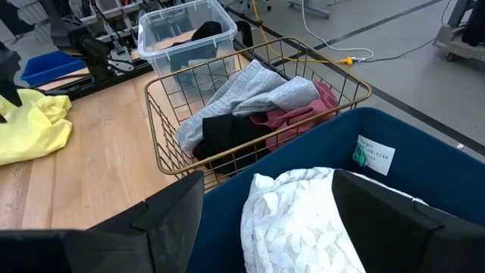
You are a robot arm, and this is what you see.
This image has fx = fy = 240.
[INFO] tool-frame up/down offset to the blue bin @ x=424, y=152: 0.041 m down
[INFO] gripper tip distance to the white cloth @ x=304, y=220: 0.131 m
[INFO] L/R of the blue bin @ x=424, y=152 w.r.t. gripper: right
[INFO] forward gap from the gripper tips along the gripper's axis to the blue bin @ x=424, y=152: 0.119 m
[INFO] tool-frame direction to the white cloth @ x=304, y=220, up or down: down
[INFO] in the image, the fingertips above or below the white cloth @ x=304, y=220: above
